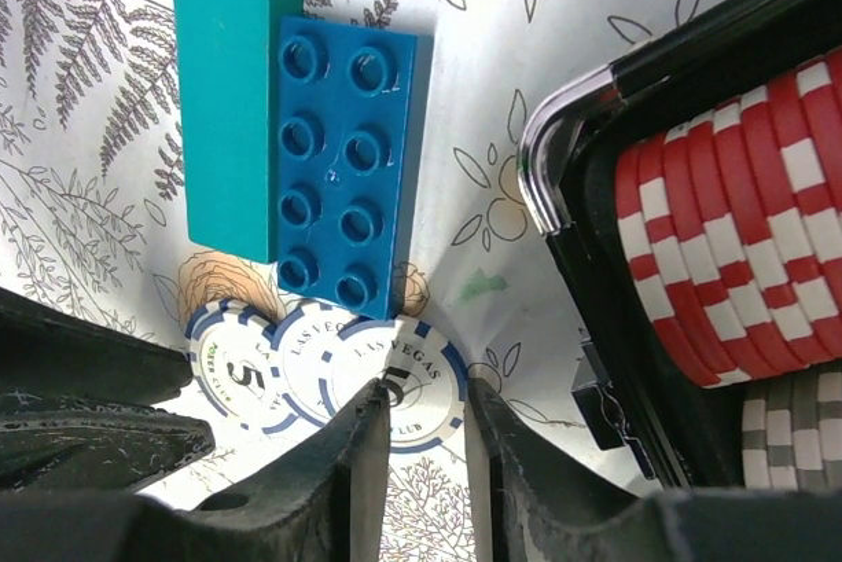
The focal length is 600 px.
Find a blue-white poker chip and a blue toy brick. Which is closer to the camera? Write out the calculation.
Blue-white poker chip: at (228, 329), depth ~ 16.9 cm
Blue toy brick: at (353, 69), depth ~ 11.8 cm
Depths: 11.8 < 16.9
Closer: blue toy brick
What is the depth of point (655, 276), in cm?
7.7
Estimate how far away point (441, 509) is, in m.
0.173
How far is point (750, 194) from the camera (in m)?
0.070
